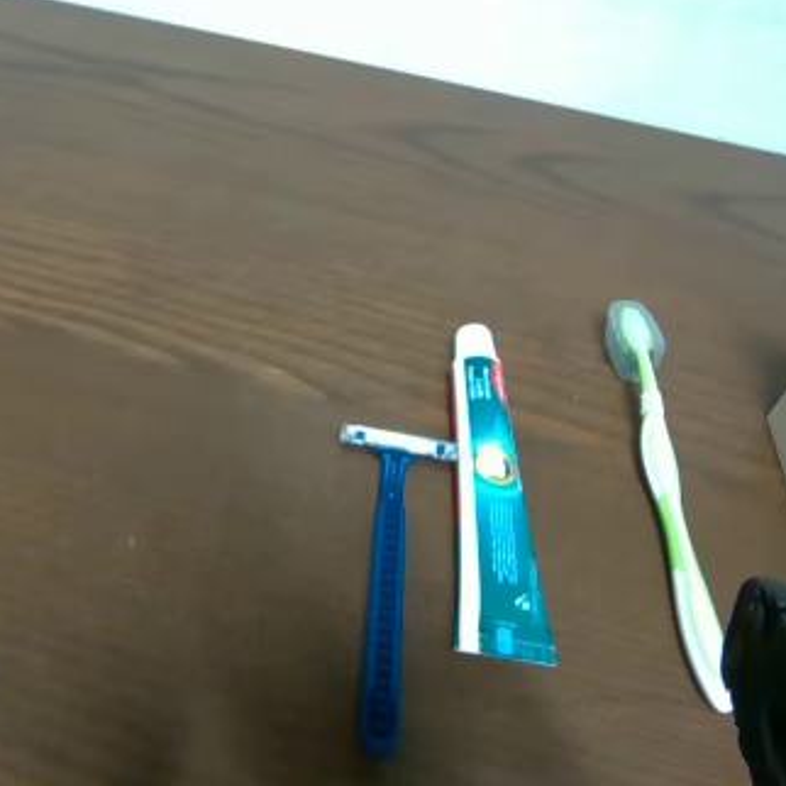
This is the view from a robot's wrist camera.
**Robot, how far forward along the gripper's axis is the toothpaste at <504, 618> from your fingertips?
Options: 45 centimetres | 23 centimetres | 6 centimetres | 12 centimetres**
12 centimetres

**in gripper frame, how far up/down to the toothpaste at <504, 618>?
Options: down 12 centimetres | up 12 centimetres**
down 12 centimetres

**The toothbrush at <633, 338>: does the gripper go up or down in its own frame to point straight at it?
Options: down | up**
down

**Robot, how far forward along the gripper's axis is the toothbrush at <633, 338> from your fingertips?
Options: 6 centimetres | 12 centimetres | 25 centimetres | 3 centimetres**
25 centimetres

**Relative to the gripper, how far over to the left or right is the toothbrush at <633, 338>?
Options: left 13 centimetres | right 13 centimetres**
right 13 centimetres

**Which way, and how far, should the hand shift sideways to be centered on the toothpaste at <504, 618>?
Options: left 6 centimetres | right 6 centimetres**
right 6 centimetres

